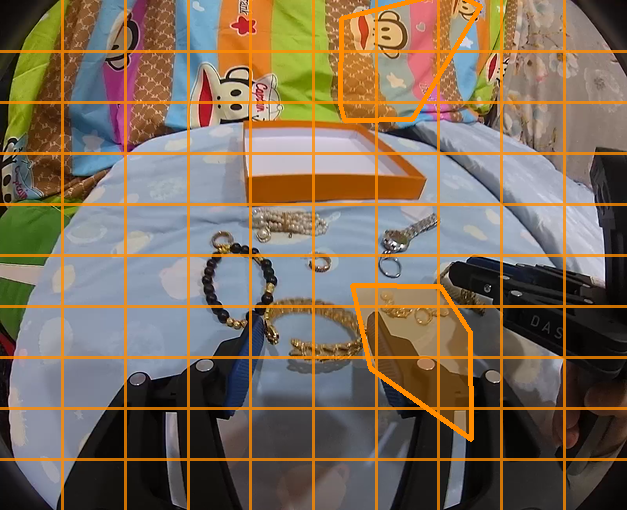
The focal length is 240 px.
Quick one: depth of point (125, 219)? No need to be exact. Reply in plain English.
The camera is separated from point (125, 219) by 20 cm.

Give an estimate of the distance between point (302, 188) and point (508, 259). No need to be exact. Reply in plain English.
The segment joining point (302, 188) and point (508, 259) has a length of 26 cm.

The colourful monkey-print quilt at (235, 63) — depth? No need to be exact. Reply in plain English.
The colourful monkey-print quilt at (235, 63) appears at a camera distance of 40 cm.

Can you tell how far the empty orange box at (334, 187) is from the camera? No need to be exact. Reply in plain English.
The empty orange box at (334, 187) appears at a camera distance of 24 cm.

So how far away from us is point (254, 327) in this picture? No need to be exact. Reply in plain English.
The depth of point (254, 327) is 10 cm.

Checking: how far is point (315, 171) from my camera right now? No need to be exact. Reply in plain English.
Point (315, 171) lies at roughly 29 cm from the camera.

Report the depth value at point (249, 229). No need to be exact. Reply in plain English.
The range from the camera to point (249, 229) is 21 cm.

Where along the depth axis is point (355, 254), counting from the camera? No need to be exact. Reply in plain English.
Point (355, 254) lies at roughly 20 cm from the camera.

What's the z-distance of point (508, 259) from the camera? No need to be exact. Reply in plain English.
The range from the camera to point (508, 259) is 22 cm.

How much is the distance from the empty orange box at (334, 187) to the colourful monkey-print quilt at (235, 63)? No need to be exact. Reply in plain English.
Straight-line distance, the empty orange box at (334, 187) to the colourful monkey-print quilt at (235, 63): 45 cm.

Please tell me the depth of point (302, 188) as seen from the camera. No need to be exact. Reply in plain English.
Point (302, 188) is at a depth of 23 cm.

